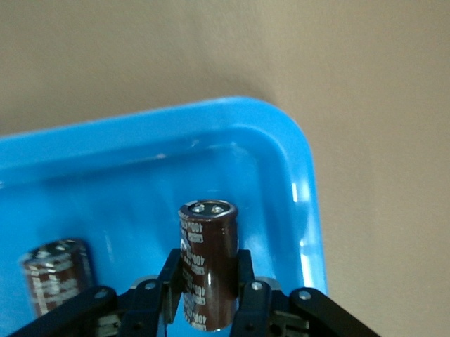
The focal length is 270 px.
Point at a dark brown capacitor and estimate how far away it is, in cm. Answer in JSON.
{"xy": [208, 220], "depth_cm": 12.7}
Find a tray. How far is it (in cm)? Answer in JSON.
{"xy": [107, 182], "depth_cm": 15.8}
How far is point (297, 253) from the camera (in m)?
0.14
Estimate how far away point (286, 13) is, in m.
0.15
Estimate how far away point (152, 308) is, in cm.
9.5
